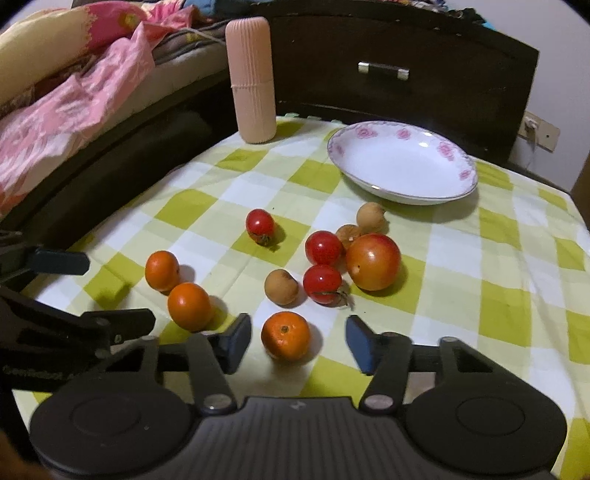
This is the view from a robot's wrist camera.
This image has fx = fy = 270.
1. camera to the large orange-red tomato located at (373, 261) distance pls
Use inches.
7.5 in from the camera.
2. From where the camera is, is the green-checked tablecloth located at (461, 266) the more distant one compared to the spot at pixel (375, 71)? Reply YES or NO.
NO
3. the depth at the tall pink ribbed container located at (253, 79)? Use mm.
About 307 mm from the camera.
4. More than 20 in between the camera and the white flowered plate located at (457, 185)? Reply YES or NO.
NO
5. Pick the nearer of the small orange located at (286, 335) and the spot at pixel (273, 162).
Should be the small orange located at (286, 335).
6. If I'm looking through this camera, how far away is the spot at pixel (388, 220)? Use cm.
The camera is 26.1 cm from the spot at pixel (388, 220).
